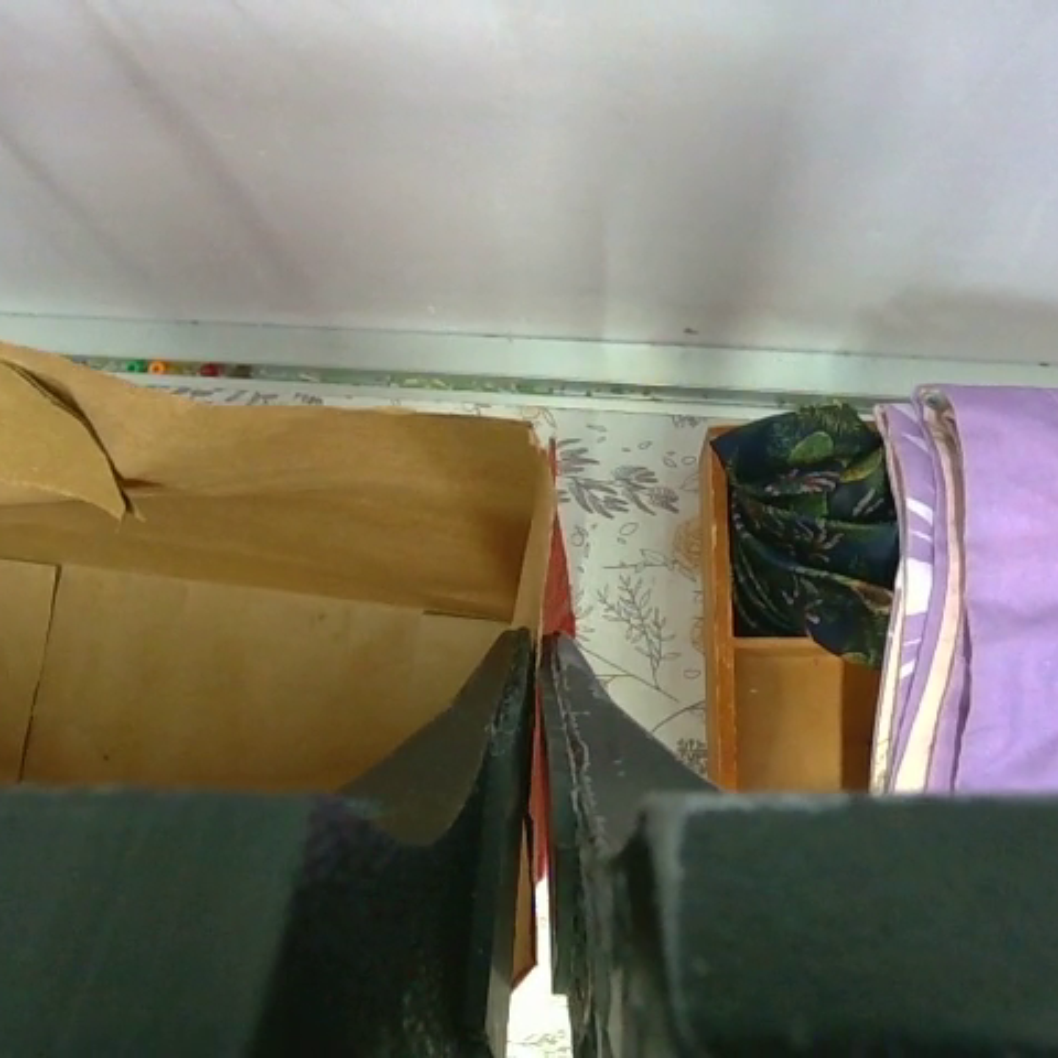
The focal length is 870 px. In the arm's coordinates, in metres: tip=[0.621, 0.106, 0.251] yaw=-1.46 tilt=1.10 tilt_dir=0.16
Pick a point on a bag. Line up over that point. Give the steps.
Bag: pixel (98, 578)
Going straight down, the gripper lands at: (592, 699)
Gap right in the image ≈ -0.141 m
Gap up in the image ≈ 0.031 m
Image right, in the arm's axes = (cos(yaw), sin(yaw)) = (cos(-1.46), sin(-1.46)) = (0.111, -0.994)
Image up, in the arm's axes = (-sin(yaw), cos(yaw)) = (0.994, 0.111)
Move = gap right * image right + gap up * image up = -0.141 * (0.111, -0.994) + 0.031 * (0.994, 0.111) = (0.015, 0.144) m
New position = tip + move = (0.621, 0.106) + (0.015, 0.144) = (0.636, 0.250) m
Distance to move = sqrt(0.015^2 + 0.144^2) = 0.145 m
Lined up to begin with (within 0.02 m)? 0.145 >= 0.02, so no
